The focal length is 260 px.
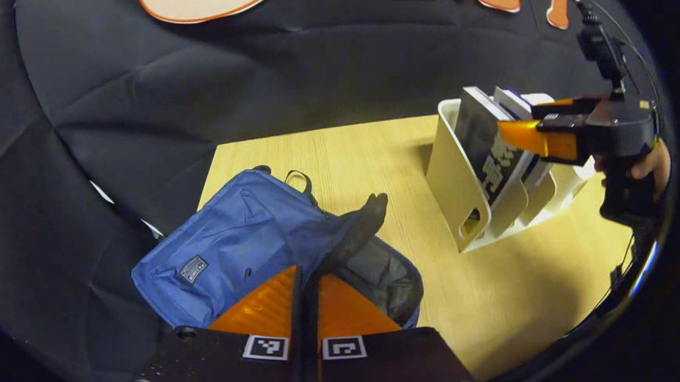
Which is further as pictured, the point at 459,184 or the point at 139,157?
the point at 139,157

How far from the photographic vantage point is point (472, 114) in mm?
358

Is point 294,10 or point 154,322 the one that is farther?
point 154,322

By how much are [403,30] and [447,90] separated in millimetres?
250

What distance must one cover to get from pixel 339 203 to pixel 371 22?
16.87 inches

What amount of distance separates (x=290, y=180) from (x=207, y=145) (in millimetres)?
286

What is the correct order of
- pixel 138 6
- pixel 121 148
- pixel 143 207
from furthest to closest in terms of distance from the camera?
pixel 143 207
pixel 121 148
pixel 138 6

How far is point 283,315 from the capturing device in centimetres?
9.4

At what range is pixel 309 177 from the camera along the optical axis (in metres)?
0.582

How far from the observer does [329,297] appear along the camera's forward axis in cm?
11.4

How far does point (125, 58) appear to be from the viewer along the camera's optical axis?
28.9cm

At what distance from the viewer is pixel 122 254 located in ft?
1.647

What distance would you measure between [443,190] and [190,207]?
0.746 meters

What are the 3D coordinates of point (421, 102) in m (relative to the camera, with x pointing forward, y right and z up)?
(0.617, 0.231, 0.262)

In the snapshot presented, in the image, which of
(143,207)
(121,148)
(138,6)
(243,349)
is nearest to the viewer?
(243,349)

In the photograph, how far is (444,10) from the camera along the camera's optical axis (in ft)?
1.163

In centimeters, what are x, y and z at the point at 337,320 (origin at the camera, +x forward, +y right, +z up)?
(9.4, 0.1, -6.3)

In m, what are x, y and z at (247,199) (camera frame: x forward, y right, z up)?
(0.390, -0.151, -0.017)

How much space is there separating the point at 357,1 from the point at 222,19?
25.2 centimetres

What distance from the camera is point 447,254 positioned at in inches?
17.35

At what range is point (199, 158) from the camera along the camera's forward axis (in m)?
0.633

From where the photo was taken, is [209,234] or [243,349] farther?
[209,234]

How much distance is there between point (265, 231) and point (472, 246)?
0.384 meters
